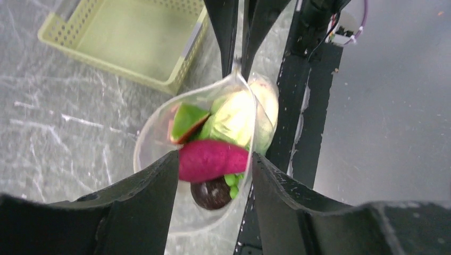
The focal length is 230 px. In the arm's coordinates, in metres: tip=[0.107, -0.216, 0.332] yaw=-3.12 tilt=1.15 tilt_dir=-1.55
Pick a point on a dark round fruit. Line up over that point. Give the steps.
Dark round fruit: pixel (210, 192)
Spot straight below the gripper: (220, 171)
Gap right in the image ≈ -0.014 m
Gap up in the image ≈ -0.026 m
Image right, in the arm's axes = (cos(yaw), sin(yaw)) = (cos(-3.12), sin(-3.12)) = (-1.000, -0.022)
Image up, in the arm's axes = (-sin(yaw), cos(yaw)) = (0.022, -1.000)
Move = gap right × image right + gap up × image up = -0.014 × (-1.000, -0.022) + (-0.026) × (0.022, -1.000) = (0.013, 0.026) m
Target = tip + move = (0.107, -0.216) + (0.013, 0.026) = (0.120, -0.190) m
Distance to move = √(0.013² + 0.026²) = 0.029 m
Lined up before the move (within 0.02 m)? 0.029 ≥ 0.02, so no
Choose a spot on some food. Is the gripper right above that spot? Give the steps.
Food: pixel (211, 159)
Spot straight below the gripper: (220, 171)
Gap right in the image ≈ -0.010 m
Gap up in the image ≈ 0.013 m
Image right, in the arm's axes = (cos(yaw), sin(yaw)) = (cos(-3.12), sin(-3.12)) = (-1.000, -0.022)
Image up, in the arm's axes = (-sin(yaw), cos(yaw)) = (0.022, -1.000)
Move = gap right × image right + gap up × image up = -0.010 × (-1.000, -0.022) + 0.013 × (0.022, -1.000) = (0.010, -0.013) m
Target = tip + move = (0.107, -0.216) + (0.010, -0.013) = (0.117, -0.229) m
Distance to move = √(0.010² + (-0.013)²) = 0.016 m
Lined up (within 0.02 m)? 0.016 < 0.02, so yes
